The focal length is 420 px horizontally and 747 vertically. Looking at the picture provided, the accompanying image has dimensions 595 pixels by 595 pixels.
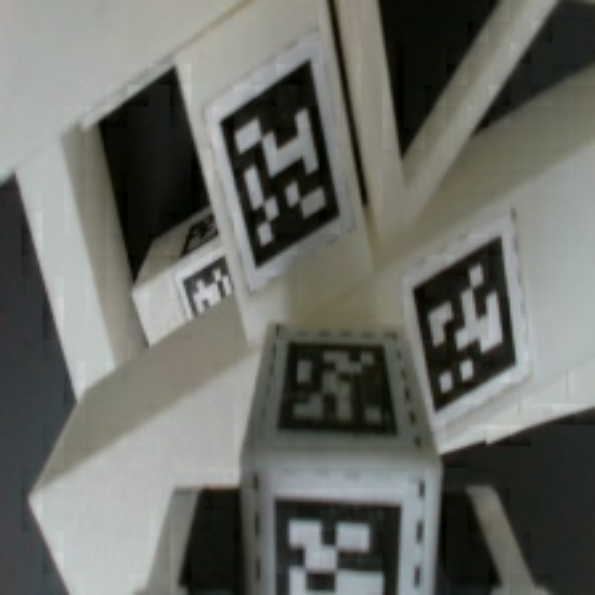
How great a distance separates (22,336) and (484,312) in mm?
206

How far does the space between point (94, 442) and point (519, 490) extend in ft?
0.64

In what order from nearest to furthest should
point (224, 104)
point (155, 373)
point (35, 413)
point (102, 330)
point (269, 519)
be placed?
1. point (269, 519)
2. point (224, 104)
3. point (155, 373)
4. point (102, 330)
5. point (35, 413)

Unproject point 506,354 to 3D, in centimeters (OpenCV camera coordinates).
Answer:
(5.0, 0.8, 10.3)

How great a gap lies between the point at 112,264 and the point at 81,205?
2.4 cm

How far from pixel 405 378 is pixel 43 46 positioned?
0.264 ft

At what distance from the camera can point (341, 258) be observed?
98mm

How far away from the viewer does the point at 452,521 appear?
0.246ft

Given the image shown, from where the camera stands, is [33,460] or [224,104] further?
[33,460]

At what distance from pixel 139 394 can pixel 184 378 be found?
0.60 inches

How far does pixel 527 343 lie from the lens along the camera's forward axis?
0.10m

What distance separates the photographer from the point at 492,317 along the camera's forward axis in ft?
0.33

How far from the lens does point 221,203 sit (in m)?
0.10

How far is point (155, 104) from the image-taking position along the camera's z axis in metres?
0.19

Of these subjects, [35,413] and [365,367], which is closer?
[365,367]

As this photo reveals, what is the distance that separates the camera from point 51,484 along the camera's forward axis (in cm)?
10.8

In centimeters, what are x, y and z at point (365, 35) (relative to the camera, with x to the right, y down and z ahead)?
(1.4, -3.3, 9.5)

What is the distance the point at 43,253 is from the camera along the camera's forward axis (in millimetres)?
169

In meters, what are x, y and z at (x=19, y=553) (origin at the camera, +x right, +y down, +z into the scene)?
(-0.157, 0.082, 0.233)

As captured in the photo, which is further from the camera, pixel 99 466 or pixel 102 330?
pixel 102 330

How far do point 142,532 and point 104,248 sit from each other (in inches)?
3.85

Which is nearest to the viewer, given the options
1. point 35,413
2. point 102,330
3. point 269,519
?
point 269,519

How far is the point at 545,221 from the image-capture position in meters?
0.10
